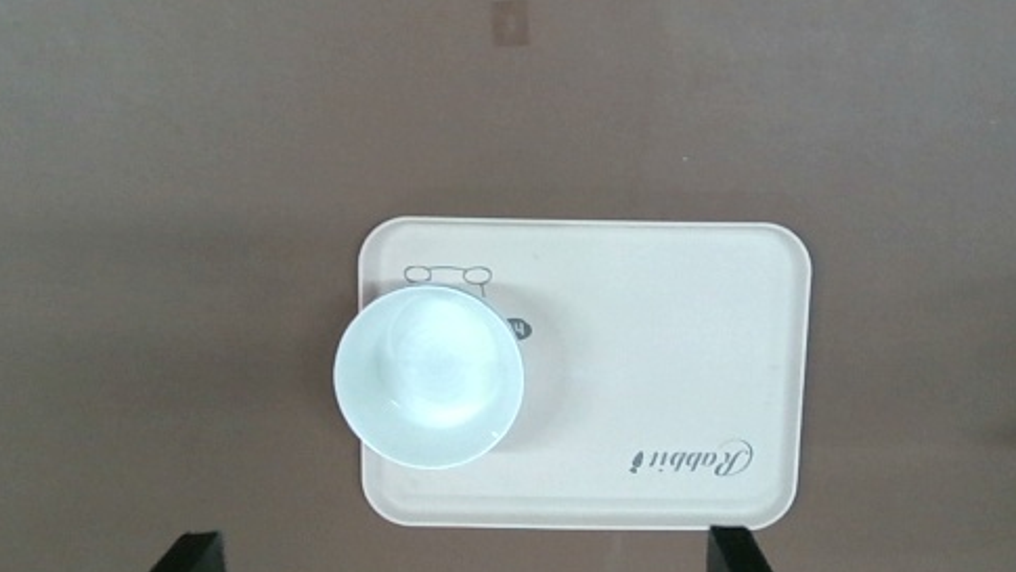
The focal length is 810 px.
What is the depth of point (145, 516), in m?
0.583
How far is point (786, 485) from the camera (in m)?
0.576
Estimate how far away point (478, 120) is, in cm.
54.5
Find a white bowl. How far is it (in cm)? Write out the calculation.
Position in the image: (428, 369)
Endpoints: (334, 377), (522, 377)
Span in pixels = 522 − 334 = 188 px
Real span ≈ 11.9 cm
Depth = focal length × real span ÷ span in pixels = 810 × 11.9 ÷ 188 = 51.3 cm
